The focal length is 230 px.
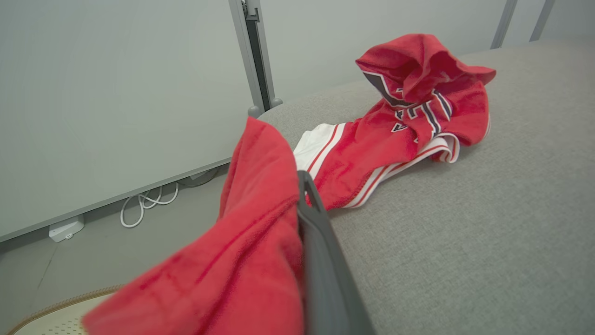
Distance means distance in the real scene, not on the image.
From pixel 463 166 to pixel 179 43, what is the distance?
0.648 m

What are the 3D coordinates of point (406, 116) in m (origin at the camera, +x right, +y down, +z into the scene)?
(0.128, -0.057, 0.262)

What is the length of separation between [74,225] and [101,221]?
76 millimetres

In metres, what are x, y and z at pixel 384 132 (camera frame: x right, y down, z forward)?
(0.108, -0.040, 0.275)

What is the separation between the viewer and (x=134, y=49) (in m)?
0.529

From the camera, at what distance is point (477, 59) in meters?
0.518

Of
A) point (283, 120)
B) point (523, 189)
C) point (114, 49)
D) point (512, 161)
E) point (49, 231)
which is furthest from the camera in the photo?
point (49, 231)

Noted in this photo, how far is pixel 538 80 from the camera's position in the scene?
1.274 ft

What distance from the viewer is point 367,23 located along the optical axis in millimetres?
723

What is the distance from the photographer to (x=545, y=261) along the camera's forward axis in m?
0.172

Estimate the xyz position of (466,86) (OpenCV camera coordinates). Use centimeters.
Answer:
(20.0, -9.2, 25.8)

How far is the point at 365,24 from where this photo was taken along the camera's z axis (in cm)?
72.2

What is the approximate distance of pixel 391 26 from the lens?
29.96 inches

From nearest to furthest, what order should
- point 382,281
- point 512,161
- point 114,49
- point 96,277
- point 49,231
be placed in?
point 382,281
point 512,161
point 114,49
point 96,277
point 49,231

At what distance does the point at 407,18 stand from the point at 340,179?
2.682 feet

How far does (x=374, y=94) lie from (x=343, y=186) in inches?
10.30

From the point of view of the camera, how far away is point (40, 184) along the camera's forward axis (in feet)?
1.996

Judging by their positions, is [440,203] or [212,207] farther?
[212,207]

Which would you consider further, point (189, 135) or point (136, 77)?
point (189, 135)

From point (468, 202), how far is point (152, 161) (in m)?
0.788

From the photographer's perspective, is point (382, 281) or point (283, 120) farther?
point (283, 120)

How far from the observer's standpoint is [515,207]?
20.8cm

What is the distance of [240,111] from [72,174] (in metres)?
0.516
